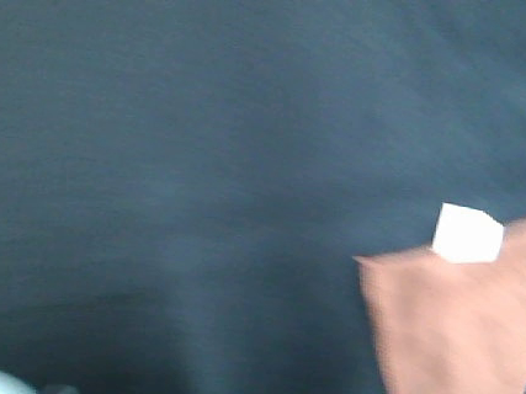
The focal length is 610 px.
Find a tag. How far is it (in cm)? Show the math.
Position in the image: (466, 234)
Edges: (435, 229), (502, 244)
Apparent size = sqrt((502 - 435)^2 + (244 - 229)^2) = 69 px
Physical size: about 4.5 cm
Depth = focal length * physical size / apparent size = 610 * 4.5 / 69 = 39.8 cm
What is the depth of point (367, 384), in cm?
38.5
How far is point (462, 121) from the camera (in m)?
0.441
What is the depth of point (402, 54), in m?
0.461
